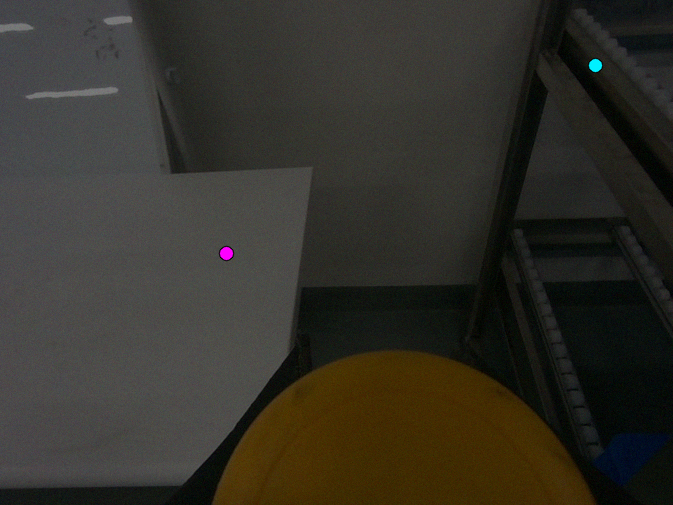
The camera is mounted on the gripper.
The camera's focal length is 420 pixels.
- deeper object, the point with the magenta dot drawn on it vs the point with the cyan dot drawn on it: the point with the cyan dot drawn on it
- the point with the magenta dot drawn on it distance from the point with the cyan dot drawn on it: 0.60 meters
